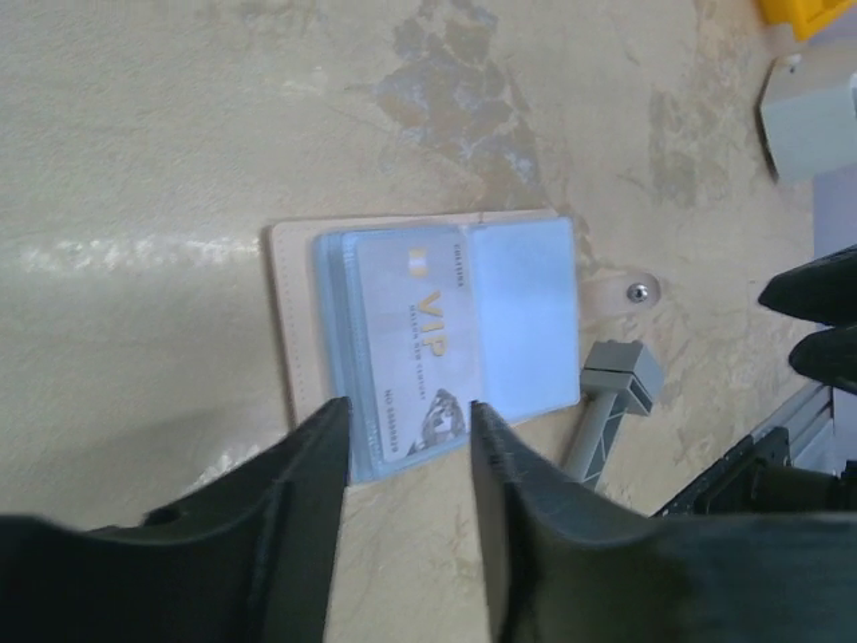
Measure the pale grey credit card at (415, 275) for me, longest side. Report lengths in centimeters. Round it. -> Estimated 9cm.
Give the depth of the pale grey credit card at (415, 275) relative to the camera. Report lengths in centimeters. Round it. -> Around 21cm.
